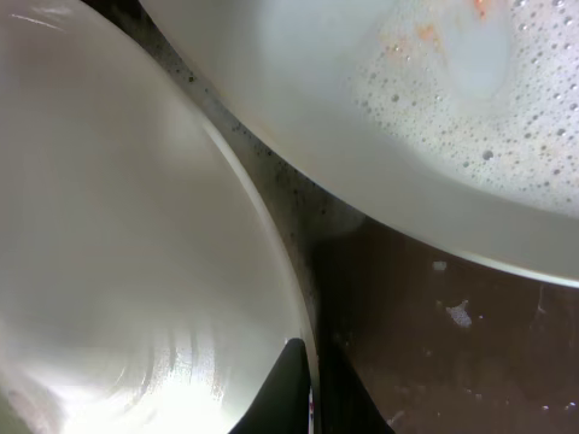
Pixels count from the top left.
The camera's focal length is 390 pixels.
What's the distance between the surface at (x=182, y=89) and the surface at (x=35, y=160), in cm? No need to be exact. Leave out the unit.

5

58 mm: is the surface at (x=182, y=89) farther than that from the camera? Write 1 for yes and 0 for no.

1

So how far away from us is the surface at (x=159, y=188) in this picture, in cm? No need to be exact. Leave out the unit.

10

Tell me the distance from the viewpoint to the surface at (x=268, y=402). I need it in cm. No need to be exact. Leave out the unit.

6

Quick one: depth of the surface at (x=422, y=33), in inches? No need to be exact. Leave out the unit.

3

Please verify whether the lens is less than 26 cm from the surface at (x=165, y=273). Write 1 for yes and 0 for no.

1

